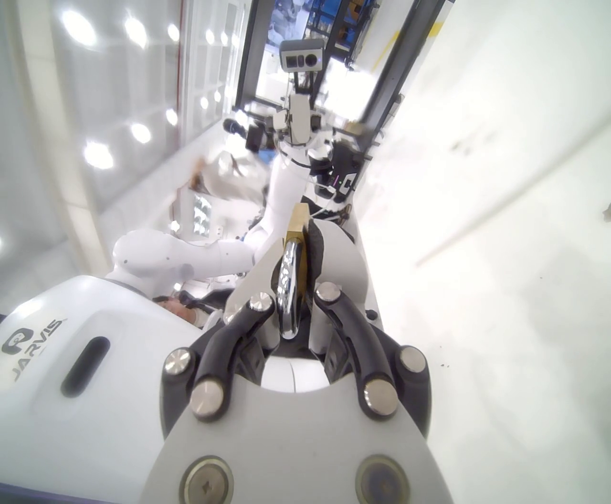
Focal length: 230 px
Quick one: depth of pixel x=441, y=268?
a) 375 mm
b) 247 mm
b) 247 mm
Which one is deeper in the image, pixel x=299, y=52 or pixel x=491, y=398?
a) pixel x=299, y=52
b) pixel x=491, y=398
a) pixel x=299, y=52
Where along the depth axis is pixel x=477, y=105, counting from the camera?
a) 837 mm
b) 456 mm
c) 135 mm
d) 248 mm
d) 248 mm
Find the depth of pixel x=67, y=80.
a) 1464 mm
b) 2649 mm
b) 2649 mm
Between pixel x=383, y=209 and pixel x=129, y=5, which is nearer the lens?
a) pixel x=383, y=209
b) pixel x=129, y=5
a) pixel x=383, y=209
